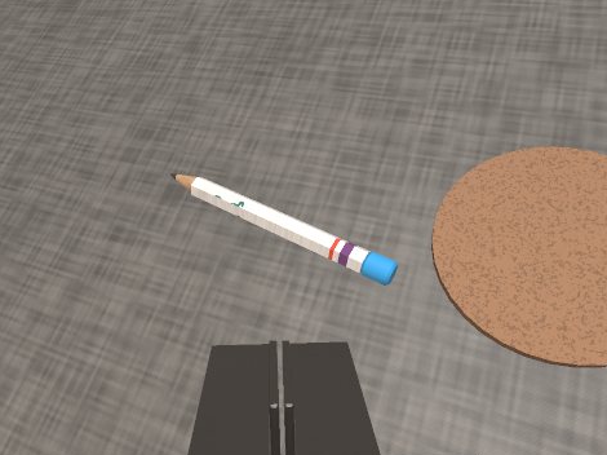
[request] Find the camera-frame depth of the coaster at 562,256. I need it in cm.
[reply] 17.5 centimetres
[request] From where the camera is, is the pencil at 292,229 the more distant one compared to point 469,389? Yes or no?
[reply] yes
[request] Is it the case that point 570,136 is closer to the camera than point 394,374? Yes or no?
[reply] no
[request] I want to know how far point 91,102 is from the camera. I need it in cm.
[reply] 26.5 centimetres
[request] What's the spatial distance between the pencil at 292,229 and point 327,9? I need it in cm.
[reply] 14.7 centimetres
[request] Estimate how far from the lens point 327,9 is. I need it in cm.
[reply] 26.9 centimetres
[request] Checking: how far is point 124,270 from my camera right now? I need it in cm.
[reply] 20.5 centimetres
